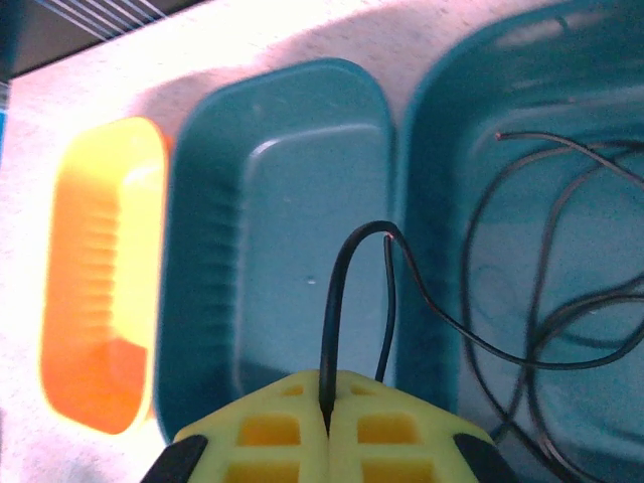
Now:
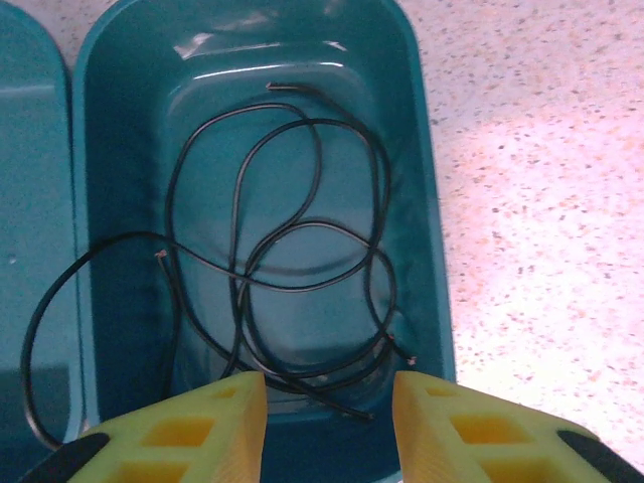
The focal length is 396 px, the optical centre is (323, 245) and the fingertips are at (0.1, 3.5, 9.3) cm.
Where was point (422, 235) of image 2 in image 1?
out of view
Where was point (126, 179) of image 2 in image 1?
[424, 222]
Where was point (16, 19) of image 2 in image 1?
[356, 73]
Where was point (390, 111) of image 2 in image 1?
out of view
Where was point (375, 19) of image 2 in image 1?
out of view
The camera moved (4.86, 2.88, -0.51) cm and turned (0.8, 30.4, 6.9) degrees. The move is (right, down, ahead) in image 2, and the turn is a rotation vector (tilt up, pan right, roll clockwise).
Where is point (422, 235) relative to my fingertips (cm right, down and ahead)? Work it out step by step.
Match in image 1: out of view, so can't triangulate
Depth: about 18.7 cm
Right of the camera = (x - centre x) * depth / focal length = (422 - 323) * 18.7 / 396 = 4.7 cm
Down from the camera = (y - centre y) * depth / focal length = (235 - 245) * 18.7 / 396 = -0.5 cm
Offset = (right, down, depth) - fingertips = (4.7, -0.5, 18.7) - (0.1, 3.5, 9.3) = (4.6, -4.0, 9.4) cm
Between the fingers? no
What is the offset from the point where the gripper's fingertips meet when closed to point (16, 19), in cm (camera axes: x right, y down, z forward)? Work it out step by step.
Match in image 1: (356, 73)
Lens distortion: small
Corrected for the turn = (356, 73) rotated by (-0.8, -30.4, -6.9) degrees = (109, 70)
Disparity in x = 109 - 16 = 93 px
Pixels from centre = 109 - 323 = -214 px
Depth = (focal length * move right - pixels from centre * move ahead) / disparity = (396 * 4.86 - (-214) * (-0.51)) / 93 = (1924.56 - 109.14) / 93 = 1815.42 / 93 = 19.5 cm
Right of the camera: about -15.3 cm
Down from the camera: about -11.3 cm
Offset = (right, down, depth) - fingertips = (-15.3, -11.3, 19.5) - (0.1, 3.5, 9.3) = (-15.4, -14.8, 10.2) cm
Between the fingers? no
